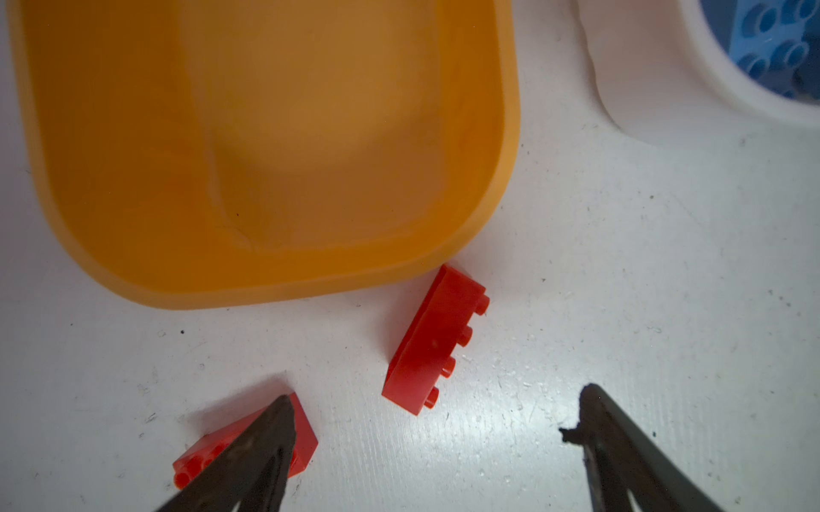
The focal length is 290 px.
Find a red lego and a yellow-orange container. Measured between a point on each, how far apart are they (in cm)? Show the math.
Red lego: pixel (423, 359), depth: about 13.1 cm
Yellow-orange container: pixel (269, 150), depth: about 15.7 cm
Gap across the image: about 12.9 cm
Depth gap = 15.7 - 13.1 = 2.6 cm
Distance = sqrt(gap across the image^2 + depth gap^2) = sqrt(12.9^2 + 2.6^2) = 13.2 cm
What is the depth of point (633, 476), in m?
0.058
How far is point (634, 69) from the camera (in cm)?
12.0
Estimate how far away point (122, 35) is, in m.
0.126
